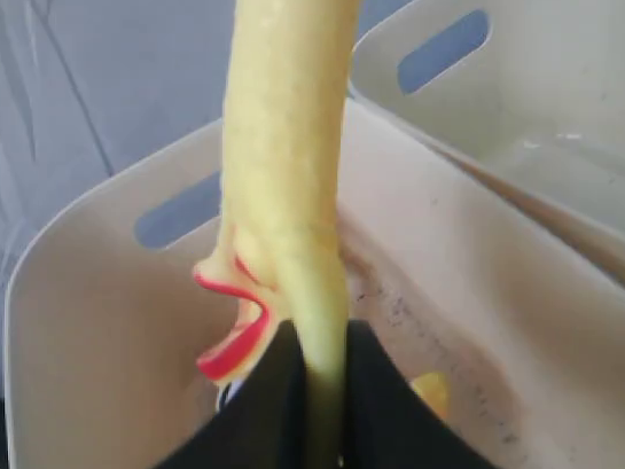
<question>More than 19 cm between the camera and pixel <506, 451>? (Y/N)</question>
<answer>Y</answer>
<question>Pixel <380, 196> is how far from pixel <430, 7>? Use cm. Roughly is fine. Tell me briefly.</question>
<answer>About 13 cm, straight-line.</answer>
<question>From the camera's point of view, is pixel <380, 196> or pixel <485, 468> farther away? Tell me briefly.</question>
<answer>Pixel <380, 196> lies farther out.</answer>
